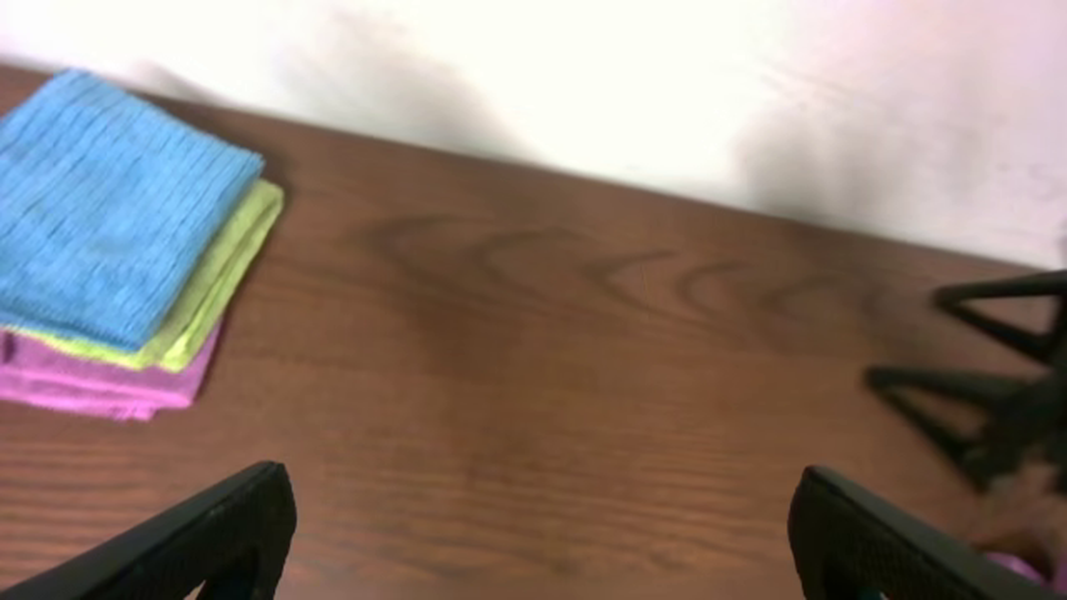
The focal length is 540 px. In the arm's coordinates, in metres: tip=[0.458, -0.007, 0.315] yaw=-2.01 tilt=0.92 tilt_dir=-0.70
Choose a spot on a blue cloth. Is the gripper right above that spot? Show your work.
Blue cloth: at (124, 184)
Where the gripper would land: (384, 529)
Error right in the image ≈ -0.177 m
Error up in the image ≈ 0.181 m
Image right, in the arm's axes = (cos(yaw), sin(yaw)) = (cos(-2.01), sin(-2.01)) = (-0.425, -0.905)
Image up, in the arm's axes = (-sin(yaw), cos(yaw)) = (0.905, -0.425)
Move = error right × image right + error up × image up = -0.177 × (-0.425, -0.905) + 0.181 × (0.905, -0.425) = (0.239, 0.083) m
Target = tip + move = (0.458, -0.007) + (0.239, 0.083) = (0.697, 0.076) m
Length of the move = √(0.239² + 0.083²) = 0.253 m
Lined up (within 0.02 m)? 0.253 ≥ 0.02, so no
